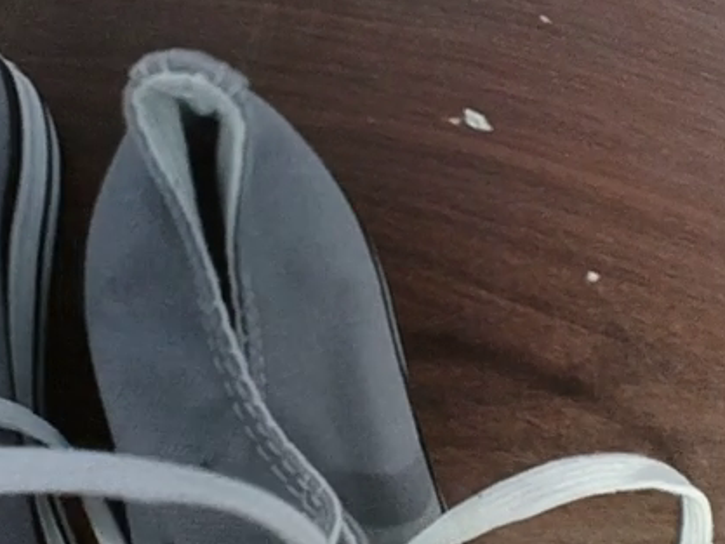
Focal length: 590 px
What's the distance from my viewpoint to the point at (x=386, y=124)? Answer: Approximately 15.9 cm.
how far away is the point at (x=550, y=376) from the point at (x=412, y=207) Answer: Approximately 5.9 cm.
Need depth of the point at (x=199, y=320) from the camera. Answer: Approximately 10.5 cm.
